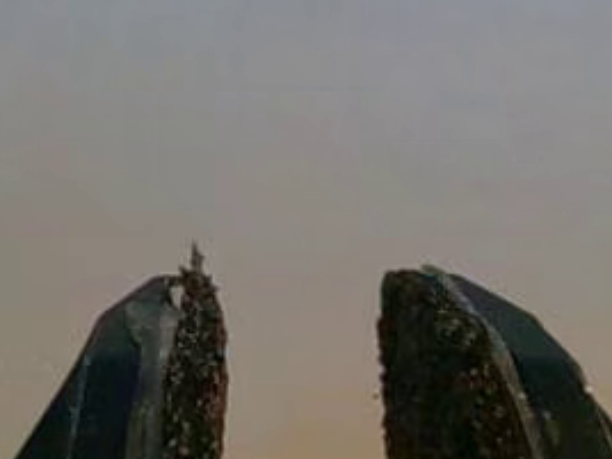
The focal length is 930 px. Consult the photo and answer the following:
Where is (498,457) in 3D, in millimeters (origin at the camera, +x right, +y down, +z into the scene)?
(16, 19, 79)

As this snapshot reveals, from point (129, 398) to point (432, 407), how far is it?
0.031m

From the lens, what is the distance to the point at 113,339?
3.50 inches

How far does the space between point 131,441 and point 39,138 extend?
0.188m

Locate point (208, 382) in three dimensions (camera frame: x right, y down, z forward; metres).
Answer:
(-0.010, 0.016, 0.097)

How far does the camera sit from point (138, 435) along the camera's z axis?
0.078m

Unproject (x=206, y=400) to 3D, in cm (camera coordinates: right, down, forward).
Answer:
(-1.0, 1.8, 9.6)

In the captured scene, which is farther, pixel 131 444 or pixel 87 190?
pixel 87 190

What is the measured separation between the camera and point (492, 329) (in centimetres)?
9.0

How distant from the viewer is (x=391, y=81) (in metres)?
0.243

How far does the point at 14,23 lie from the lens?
0.763ft

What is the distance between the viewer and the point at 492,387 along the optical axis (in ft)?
0.276

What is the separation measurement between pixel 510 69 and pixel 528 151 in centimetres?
2.5

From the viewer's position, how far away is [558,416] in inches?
3.20

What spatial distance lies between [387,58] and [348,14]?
1.6 centimetres

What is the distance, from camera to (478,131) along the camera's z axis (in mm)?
252

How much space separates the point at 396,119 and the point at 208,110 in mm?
51

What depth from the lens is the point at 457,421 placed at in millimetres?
86

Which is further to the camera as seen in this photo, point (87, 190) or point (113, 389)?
point (87, 190)
